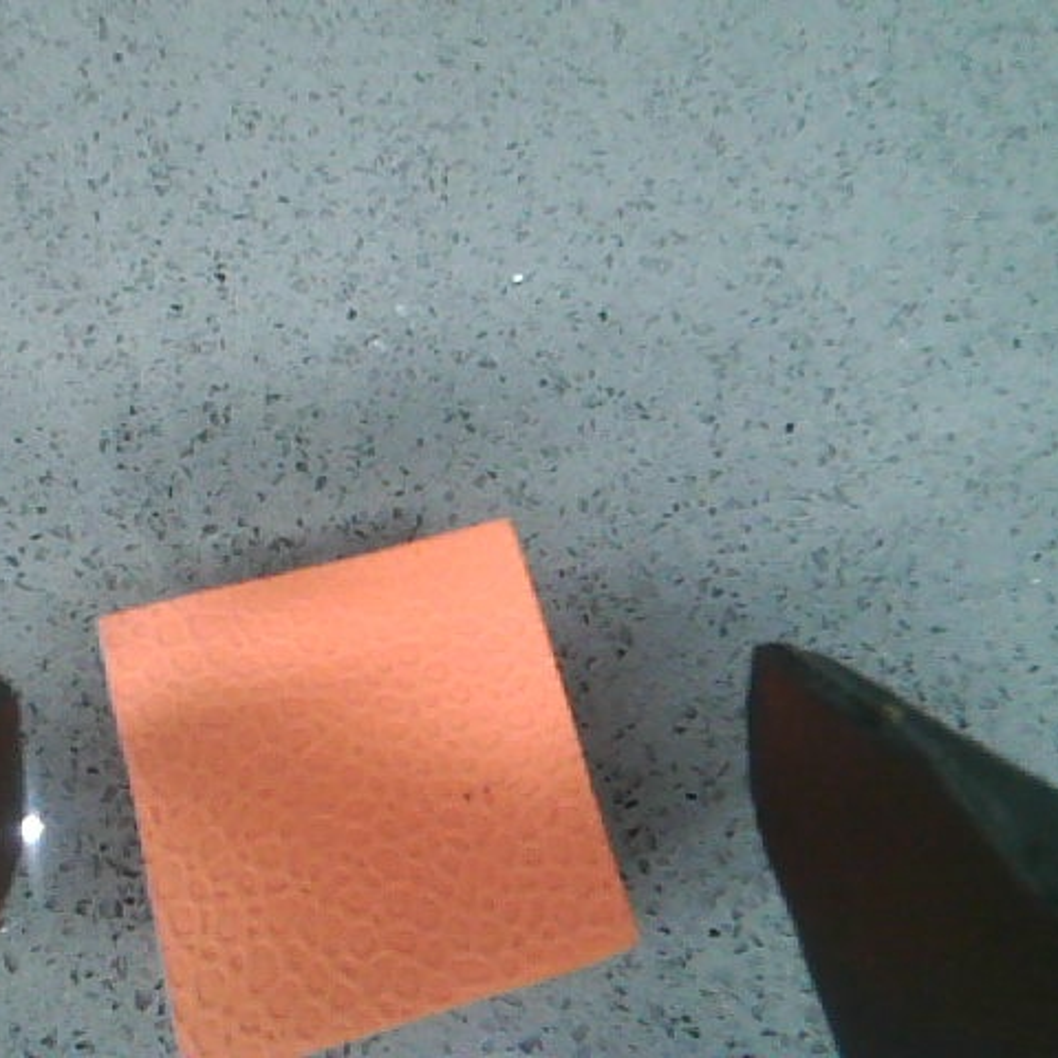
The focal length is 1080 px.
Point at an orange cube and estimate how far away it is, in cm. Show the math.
Pixel: (373, 836)
Edges: (144, 849), (579, 744)
Size in pixels = sqrt((579 - 144)^2 + (849 - 744)^2) = 447 px
Physical size: about 5.8 cm
Depth = focal length * physical size / size in pixels = 1080 * 5.8 / 447 = 14.0 cm
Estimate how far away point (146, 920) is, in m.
0.190
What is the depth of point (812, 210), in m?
0.249
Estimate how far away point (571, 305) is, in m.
0.236
